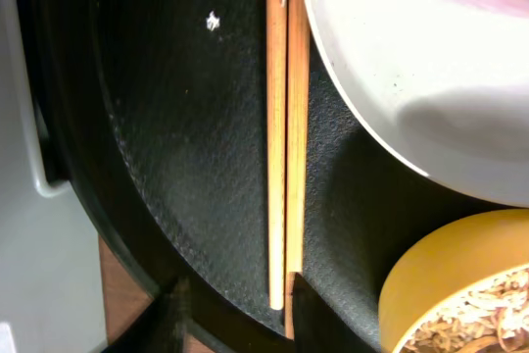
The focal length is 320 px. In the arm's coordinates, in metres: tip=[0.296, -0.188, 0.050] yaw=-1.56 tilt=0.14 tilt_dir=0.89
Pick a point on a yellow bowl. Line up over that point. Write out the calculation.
Yellow bowl: pixel (498, 241)
Spot straight below the gripper: (252, 207)
Error right in the image: about 0.086 m
Error up in the image: about 0.008 m, ignoring height (the point only appears below the landing spot because of the viewpoint)
Image right, in the arm's axes = (cos(yaw), sin(yaw)) = (cos(-1.56), sin(-1.56)) = (0.011, -1.000)
Image up, in the arm's axes = (-sin(yaw), cos(yaw)) = (1.000, 0.011)
Move = error right * image right + error up * image up = 0.086 * (0.011, -1.000) + 0.008 * (1.000, 0.011) = (0.009, -0.086) m
New position = tip + move = (0.296, -0.188) + (0.009, -0.086) = (0.305, -0.274) m
Length of the move = sqrt(0.009^2 + (-0.086)^2) = 0.086 m
Lined up before moving (within 0.02 m)? 0.086 >= 0.02, so no
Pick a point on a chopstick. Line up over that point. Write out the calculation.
Chopstick: pixel (297, 16)
Spot straight below the gripper: (252, 207)
Error right in the image: about 0.014 m
Error up in the image: about 0.079 m
Image right, in the arm's axes = (cos(yaw), sin(yaw)) = (cos(-1.56), sin(-1.56)) = (0.011, -1.000)
Image up, in the arm's axes = (-sin(yaw), cos(yaw)) = (1.000, 0.011)
Move = error right * image right + error up * image up = 0.014 * (0.011, -1.000) + 0.079 * (1.000, 0.011) = (0.079, -0.013) m
New position = tip + move = (0.296, -0.188) + (0.079, -0.013) = (0.375, -0.201) m
Length of the move = sqrt(0.079^2 + (-0.013)^2) = 0.080 m
Lined up before moving (within 0.02 m)? 0.080 >= 0.02, so no
